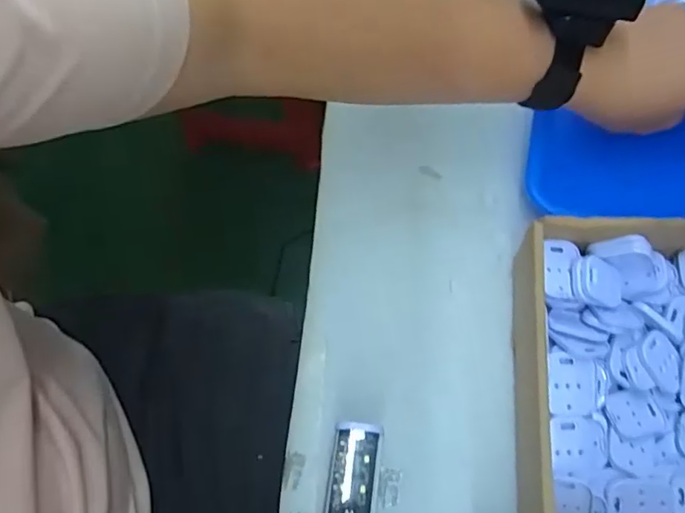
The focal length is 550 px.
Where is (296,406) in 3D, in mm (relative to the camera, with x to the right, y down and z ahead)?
(-28, 98, 368)

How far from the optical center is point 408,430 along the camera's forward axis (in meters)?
0.356

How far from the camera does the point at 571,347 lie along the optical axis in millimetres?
328

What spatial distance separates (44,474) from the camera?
1.006ft

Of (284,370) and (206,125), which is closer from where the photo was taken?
(284,370)

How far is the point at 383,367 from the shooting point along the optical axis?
0.368 meters

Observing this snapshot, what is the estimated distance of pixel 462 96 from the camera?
351 millimetres

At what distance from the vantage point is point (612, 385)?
1.110 feet

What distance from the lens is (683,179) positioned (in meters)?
0.401

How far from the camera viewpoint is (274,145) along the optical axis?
4.186 ft

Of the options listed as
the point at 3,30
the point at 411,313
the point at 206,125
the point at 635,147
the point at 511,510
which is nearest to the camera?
the point at 3,30

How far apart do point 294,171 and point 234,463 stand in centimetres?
94.7

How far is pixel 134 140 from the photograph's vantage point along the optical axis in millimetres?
1250

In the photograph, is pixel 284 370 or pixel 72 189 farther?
pixel 72 189

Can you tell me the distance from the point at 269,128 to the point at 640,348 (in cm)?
104.6

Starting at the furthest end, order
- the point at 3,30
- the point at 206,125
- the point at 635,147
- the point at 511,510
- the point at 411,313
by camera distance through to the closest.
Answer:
the point at 206,125, the point at 635,147, the point at 411,313, the point at 511,510, the point at 3,30

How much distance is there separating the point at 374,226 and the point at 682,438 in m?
0.251

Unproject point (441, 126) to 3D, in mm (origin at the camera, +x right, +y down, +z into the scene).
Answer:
(79, -102, 424)

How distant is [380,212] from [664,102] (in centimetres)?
21.4

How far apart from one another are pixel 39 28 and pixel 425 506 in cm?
31.3

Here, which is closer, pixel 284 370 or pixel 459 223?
pixel 459 223

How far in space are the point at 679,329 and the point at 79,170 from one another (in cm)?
121.5

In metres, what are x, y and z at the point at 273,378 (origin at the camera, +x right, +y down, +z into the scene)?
(-0.052, 0.097, 0.445)
